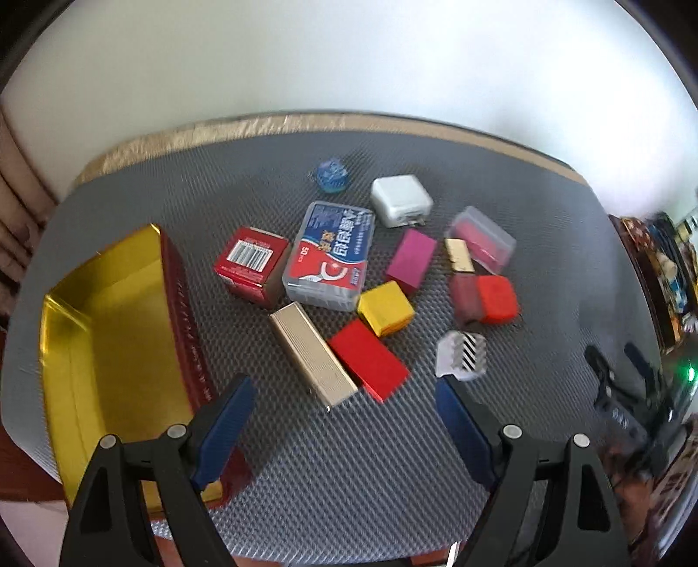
Grasp planning: width of the gold bar-shaped box near 312,353? Give it in mm. A rough figure will do.
24
I'm curious how long the gold bar-shaped box near 312,353 is. Give it in mm. A rough figure will do.
77
Estimate the distance that separates the red flat block near 369,359 and the grey tabletop near 305,457. Give it in mm. A rough figure will do.
83
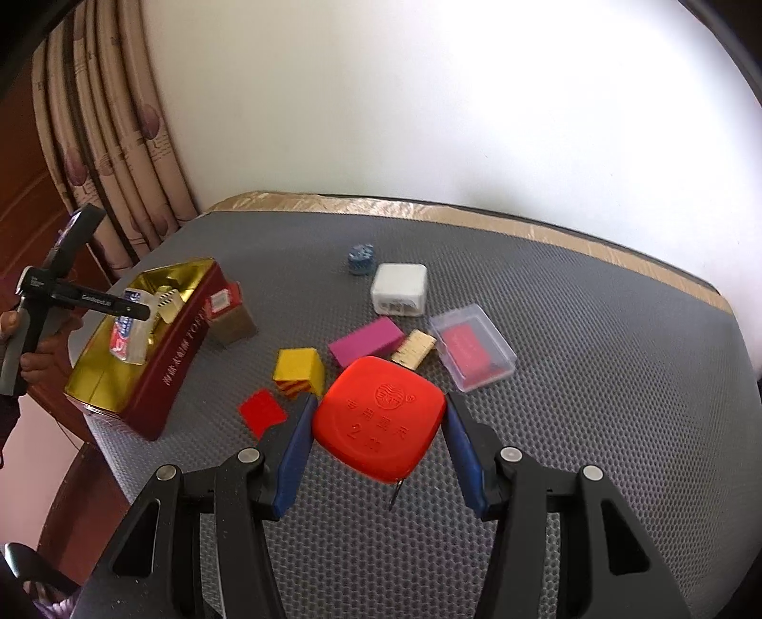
Grasp planning: width of the white box near 399,288? Give it in mm. A rough figure will do.
53
Estimate the distance that separates the red tile near 262,409 and the red-brown box near 228,314. Give it in mm. A rough figure will do.
109
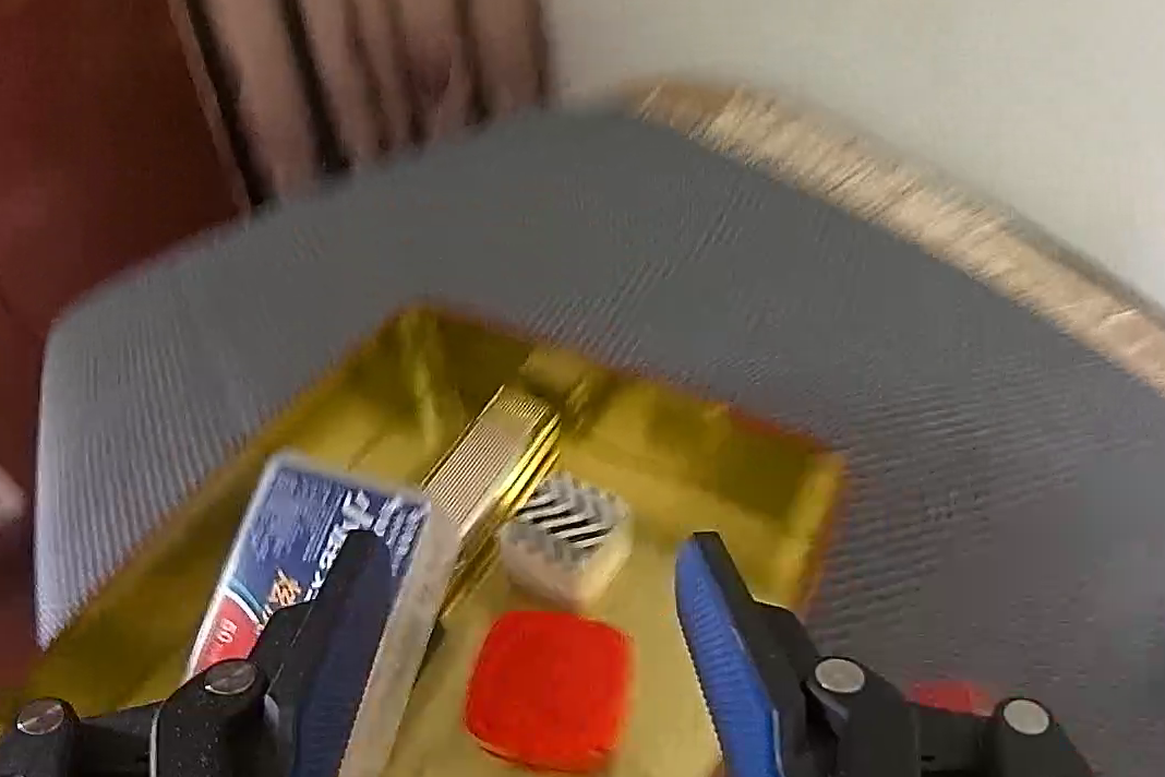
Grasp planning: width of the chevron-patterned block near 567,533? Give it in mm. A rough figure will do.
38
Estimate the distance that separates the chevron-patterned block near 567,533 and the ribbed gold box near 496,447. Give it in mm. A rough figure will do.
51
